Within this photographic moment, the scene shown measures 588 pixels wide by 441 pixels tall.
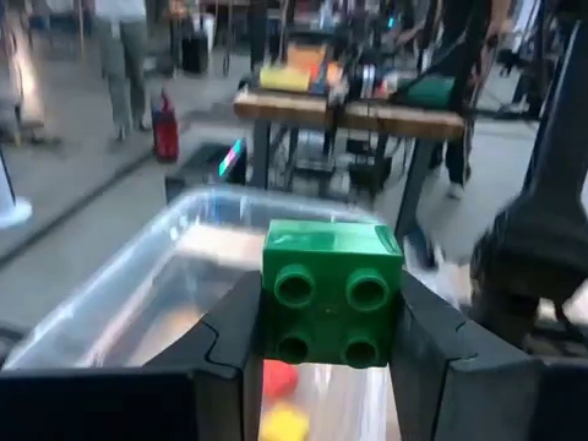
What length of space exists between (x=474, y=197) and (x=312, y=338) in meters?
2.945

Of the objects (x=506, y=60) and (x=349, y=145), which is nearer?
(x=506, y=60)

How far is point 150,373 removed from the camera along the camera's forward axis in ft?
0.112

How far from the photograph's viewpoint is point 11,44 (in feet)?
11.859

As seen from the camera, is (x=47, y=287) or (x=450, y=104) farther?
(x=47, y=287)

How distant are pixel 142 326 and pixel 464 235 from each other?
2.200m

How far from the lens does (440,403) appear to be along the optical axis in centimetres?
6.7

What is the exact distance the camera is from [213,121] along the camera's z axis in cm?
385.9

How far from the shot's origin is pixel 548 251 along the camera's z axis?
0.338 meters

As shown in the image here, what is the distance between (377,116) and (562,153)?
103.4cm

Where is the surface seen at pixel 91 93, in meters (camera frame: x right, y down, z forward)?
(-2.427, -1.517, 4.655)

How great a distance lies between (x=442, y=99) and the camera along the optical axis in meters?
1.411

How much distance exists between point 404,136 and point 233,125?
105.40 inches

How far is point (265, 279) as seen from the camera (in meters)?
0.092

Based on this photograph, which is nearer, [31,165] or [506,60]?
[506,60]

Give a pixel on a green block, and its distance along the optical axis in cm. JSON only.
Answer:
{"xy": [331, 294], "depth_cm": 9.2}

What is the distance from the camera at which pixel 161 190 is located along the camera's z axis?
2.666 m

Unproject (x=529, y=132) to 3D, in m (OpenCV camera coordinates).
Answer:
(2.496, -0.928, 4.257)
